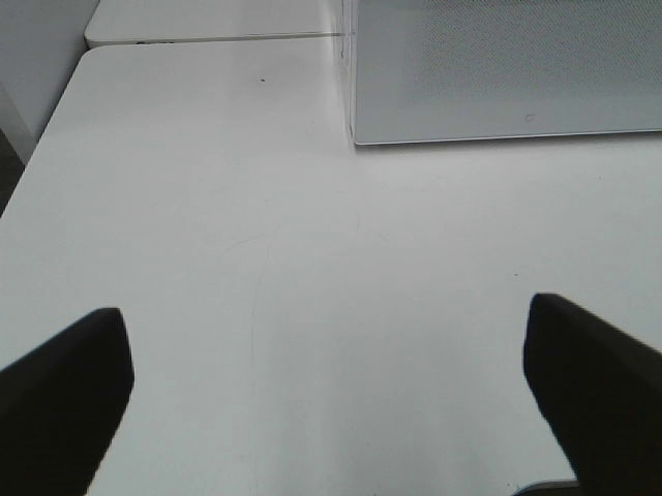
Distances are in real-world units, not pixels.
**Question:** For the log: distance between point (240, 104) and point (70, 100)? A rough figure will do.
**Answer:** about 0.21 m

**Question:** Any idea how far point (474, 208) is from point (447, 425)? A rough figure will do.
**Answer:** about 0.20 m

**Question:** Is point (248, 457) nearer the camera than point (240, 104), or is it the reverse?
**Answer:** point (248, 457)

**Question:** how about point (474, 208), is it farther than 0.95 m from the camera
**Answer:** no

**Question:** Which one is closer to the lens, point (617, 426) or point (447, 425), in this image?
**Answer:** point (617, 426)

